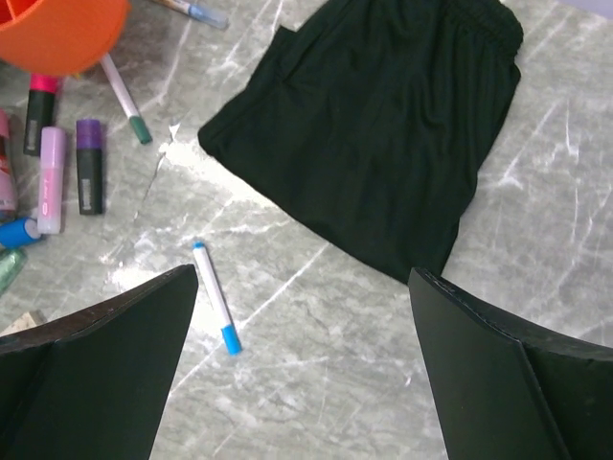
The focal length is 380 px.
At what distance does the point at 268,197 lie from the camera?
38.3cm

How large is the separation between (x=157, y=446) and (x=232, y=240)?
9.14 inches

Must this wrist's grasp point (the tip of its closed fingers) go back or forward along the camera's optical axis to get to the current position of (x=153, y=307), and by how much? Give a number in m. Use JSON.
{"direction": "back", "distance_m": 0.037}

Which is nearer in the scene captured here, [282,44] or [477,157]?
[477,157]

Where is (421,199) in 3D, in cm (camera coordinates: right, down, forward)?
(10.5, -2.7, 36.6)

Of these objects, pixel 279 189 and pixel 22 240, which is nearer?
pixel 279 189

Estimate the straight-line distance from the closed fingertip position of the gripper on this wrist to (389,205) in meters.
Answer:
0.23

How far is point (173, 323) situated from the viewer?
0.13 m

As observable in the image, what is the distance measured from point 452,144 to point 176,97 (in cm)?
30.0

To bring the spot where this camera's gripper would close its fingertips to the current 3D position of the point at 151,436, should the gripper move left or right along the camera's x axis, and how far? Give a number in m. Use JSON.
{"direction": "left", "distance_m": 0.043}

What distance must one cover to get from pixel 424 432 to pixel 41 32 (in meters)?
0.49

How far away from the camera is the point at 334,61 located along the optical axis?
1.247 feet

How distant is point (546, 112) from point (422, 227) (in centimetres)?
18.1

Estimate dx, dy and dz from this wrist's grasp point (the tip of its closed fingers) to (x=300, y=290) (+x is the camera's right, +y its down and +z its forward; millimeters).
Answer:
(-8, 47, 244)

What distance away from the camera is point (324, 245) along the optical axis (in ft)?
1.29

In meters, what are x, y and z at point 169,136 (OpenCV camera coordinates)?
(-0.161, -0.102, 0.418)

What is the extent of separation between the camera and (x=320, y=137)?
38.1cm

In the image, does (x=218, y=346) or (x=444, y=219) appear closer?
(x=444, y=219)

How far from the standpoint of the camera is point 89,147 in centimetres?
40.8

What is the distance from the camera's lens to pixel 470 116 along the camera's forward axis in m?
0.35

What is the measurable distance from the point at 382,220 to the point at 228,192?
6.60 inches

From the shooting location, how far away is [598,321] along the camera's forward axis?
0.37m

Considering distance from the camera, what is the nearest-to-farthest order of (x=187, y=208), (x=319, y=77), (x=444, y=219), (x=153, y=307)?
1. (x=153, y=307)
2. (x=444, y=219)
3. (x=319, y=77)
4. (x=187, y=208)

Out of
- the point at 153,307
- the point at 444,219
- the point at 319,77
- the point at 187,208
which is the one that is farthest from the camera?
the point at 187,208

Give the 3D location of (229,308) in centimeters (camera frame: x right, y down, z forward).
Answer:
(-8.9, 8.5, 39.9)

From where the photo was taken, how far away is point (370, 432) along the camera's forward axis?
377 millimetres

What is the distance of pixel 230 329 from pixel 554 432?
0.36 meters
